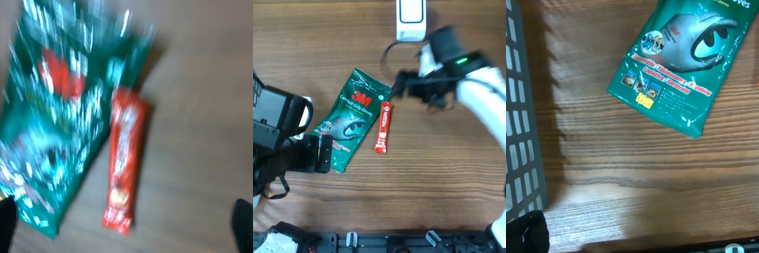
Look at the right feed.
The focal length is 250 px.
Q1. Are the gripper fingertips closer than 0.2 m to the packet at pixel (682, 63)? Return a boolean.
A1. false

